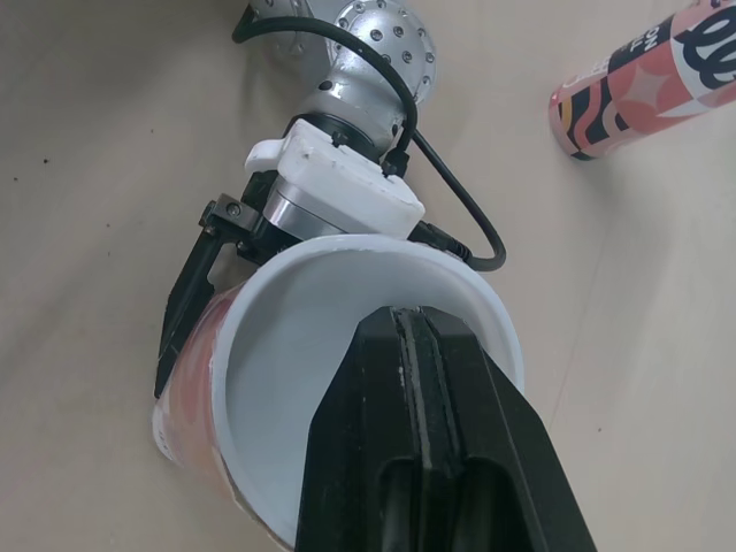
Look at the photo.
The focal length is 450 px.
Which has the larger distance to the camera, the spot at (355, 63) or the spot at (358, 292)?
The spot at (355, 63).
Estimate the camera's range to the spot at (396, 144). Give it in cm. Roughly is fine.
~21cm.
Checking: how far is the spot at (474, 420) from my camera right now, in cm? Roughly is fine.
~6cm.
